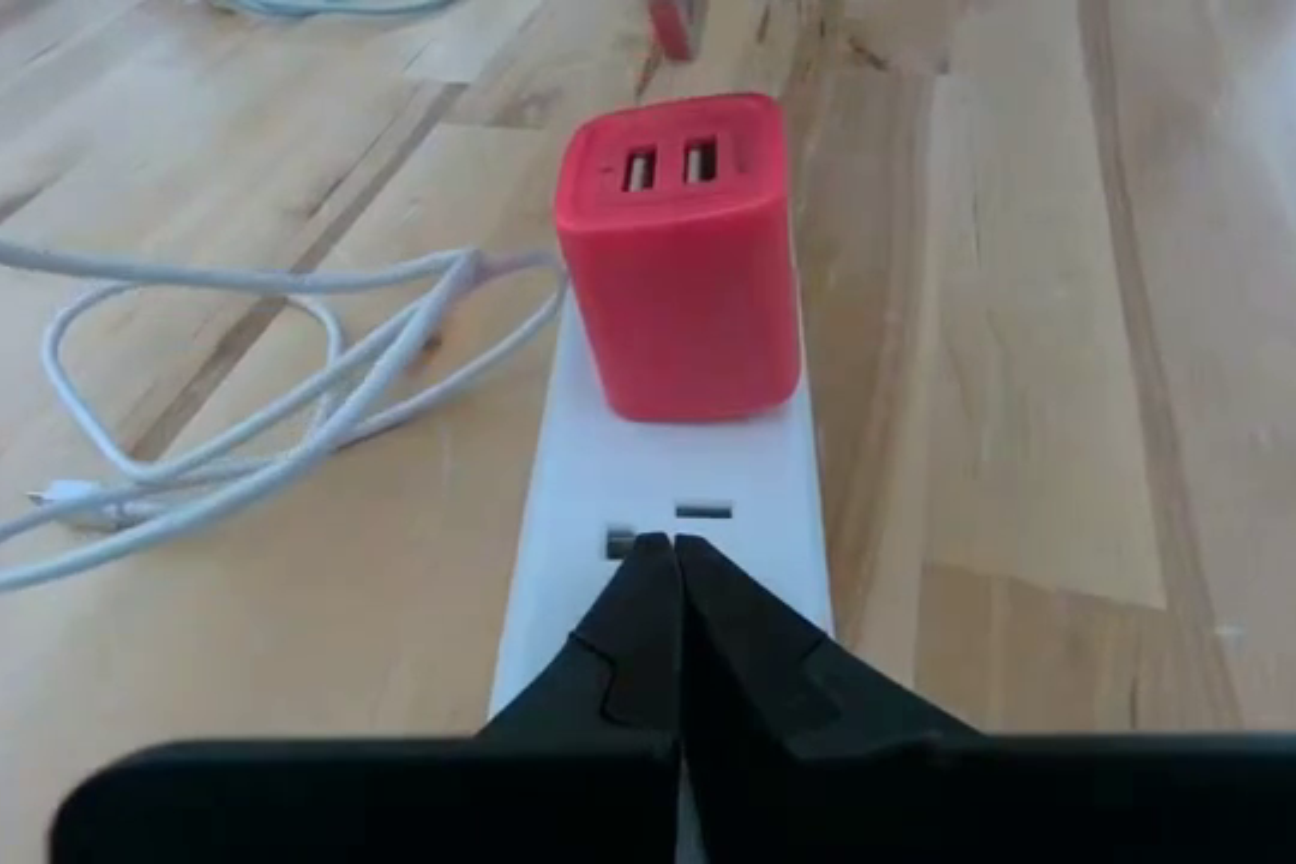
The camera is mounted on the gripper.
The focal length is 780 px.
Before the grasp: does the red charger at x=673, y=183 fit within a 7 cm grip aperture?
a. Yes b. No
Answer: a.
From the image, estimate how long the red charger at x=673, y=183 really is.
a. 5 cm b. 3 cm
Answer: a.
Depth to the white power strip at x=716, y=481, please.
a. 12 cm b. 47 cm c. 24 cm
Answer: a.
